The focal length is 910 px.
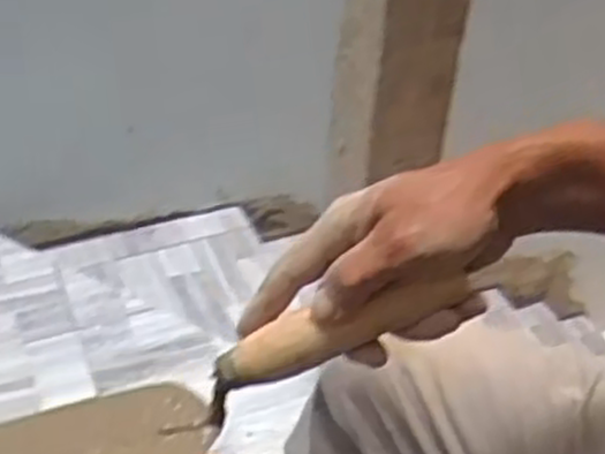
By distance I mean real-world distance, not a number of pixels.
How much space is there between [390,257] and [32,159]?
1923 millimetres

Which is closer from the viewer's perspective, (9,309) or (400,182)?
(400,182)

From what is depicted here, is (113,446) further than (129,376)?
No

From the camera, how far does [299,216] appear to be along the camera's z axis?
2919mm

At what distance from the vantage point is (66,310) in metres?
2.066

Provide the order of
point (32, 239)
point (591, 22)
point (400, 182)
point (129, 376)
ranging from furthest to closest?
point (32, 239)
point (129, 376)
point (591, 22)
point (400, 182)

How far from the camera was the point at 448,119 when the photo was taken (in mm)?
1378

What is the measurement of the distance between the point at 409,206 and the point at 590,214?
0.093 m

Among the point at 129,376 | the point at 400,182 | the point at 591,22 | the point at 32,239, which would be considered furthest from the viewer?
the point at 32,239

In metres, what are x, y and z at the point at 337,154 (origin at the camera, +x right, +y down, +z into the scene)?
(0.053, -0.111, 1.421)

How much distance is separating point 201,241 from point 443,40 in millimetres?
1482

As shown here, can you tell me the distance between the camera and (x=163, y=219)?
8.640ft

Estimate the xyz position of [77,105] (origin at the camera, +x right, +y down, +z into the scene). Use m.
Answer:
(-0.518, -0.280, 2.084)

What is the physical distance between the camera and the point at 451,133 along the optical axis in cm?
138.3

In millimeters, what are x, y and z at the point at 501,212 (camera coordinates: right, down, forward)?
(96, -7, 443)

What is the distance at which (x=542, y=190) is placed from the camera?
44.2cm

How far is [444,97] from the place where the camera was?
1352 millimetres

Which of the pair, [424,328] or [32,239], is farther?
[32,239]

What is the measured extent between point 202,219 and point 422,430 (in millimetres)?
2116

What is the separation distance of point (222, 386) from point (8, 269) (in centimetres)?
183.5

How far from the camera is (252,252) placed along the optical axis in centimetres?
272.2

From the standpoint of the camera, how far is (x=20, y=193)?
2.284 meters

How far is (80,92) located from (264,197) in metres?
0.886
